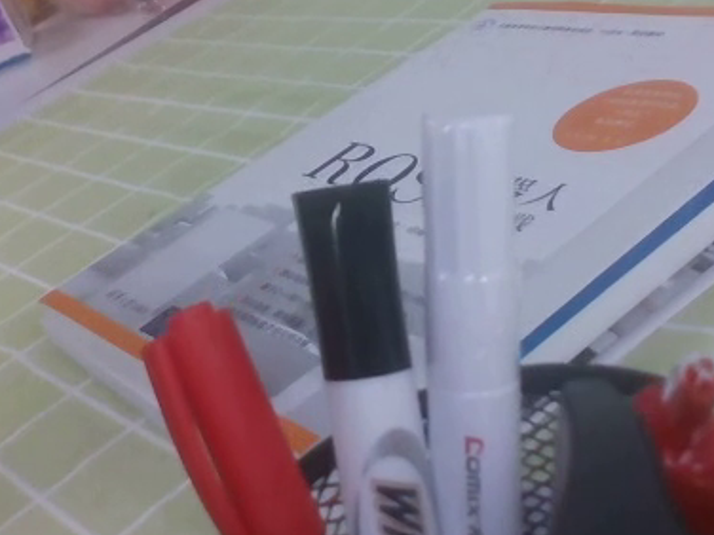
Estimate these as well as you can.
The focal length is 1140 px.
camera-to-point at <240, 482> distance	0.172 meters
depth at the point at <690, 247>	0.373 meters
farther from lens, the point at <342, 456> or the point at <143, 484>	the point at <143, 484>
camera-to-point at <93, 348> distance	0.418 meters
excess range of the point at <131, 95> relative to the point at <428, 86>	0.274 meters
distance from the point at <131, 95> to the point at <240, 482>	0.633 meters
